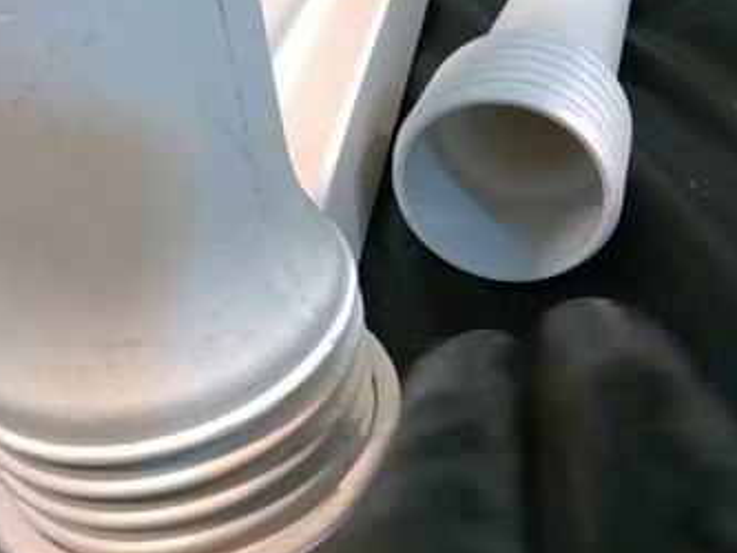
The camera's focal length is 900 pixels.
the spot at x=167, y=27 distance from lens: 8.1 centimeters
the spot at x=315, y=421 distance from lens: 10.3 centimeters
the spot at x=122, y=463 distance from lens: 9.7 centimeters
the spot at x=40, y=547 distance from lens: 10.9 centimeters
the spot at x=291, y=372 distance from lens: 10.0 centimeters
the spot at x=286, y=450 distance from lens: 10.2 centimeters
